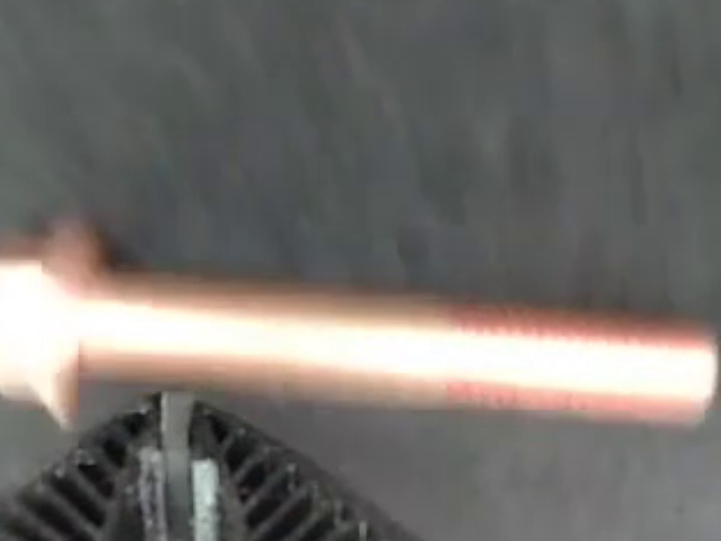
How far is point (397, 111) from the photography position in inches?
4.07

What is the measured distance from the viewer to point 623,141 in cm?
10.2

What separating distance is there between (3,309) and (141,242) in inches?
0.69

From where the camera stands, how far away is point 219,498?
11.6 cm

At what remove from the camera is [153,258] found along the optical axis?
12.1cm

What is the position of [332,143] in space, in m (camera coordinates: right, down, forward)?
(-0.003, -0.013, 0.107)

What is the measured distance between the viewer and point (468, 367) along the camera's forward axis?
0.118m

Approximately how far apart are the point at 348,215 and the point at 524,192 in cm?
1.9

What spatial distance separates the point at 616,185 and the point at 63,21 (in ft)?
0.186

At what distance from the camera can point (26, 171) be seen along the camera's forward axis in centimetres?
11.3

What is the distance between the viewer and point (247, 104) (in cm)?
10.5

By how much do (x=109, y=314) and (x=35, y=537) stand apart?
1.14 inches

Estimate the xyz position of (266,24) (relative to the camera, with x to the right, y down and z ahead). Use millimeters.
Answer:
(-9, -23, 99)

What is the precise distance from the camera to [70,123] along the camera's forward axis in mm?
108
